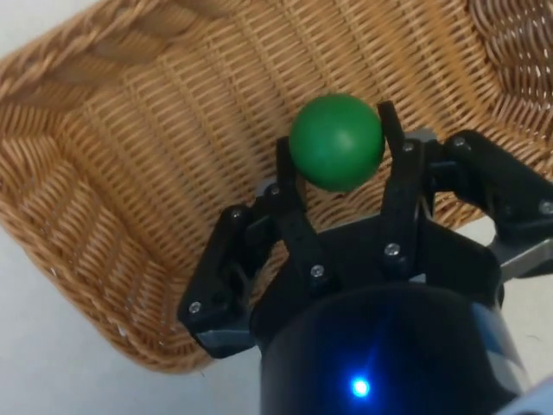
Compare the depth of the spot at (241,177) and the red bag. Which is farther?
Red bag not found

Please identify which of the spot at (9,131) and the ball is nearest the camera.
The ball

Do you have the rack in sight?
No

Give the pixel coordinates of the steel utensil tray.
Not in this picture

